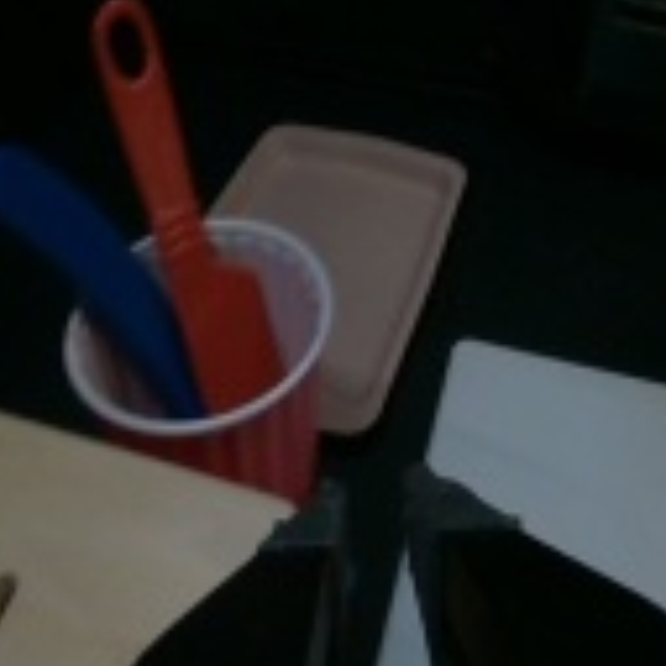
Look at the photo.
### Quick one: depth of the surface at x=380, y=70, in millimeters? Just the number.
664

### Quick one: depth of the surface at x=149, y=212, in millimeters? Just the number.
322

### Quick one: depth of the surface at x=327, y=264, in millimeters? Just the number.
512

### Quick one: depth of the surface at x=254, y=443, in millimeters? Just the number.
283

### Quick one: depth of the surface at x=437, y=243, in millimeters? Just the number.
509

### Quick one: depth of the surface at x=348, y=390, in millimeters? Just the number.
441

